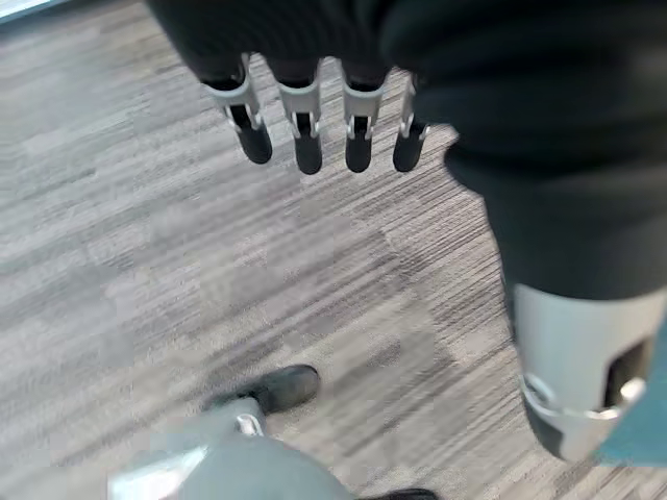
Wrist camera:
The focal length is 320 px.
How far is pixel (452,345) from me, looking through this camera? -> 59.1 cm.
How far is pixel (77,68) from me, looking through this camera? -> 59.8 cm.
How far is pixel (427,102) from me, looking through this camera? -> 6.1 cm.
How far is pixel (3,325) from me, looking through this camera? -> 50.1 cm.
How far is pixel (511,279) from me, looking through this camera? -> 7.1 cm.
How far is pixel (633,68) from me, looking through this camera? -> 4.1 cm.
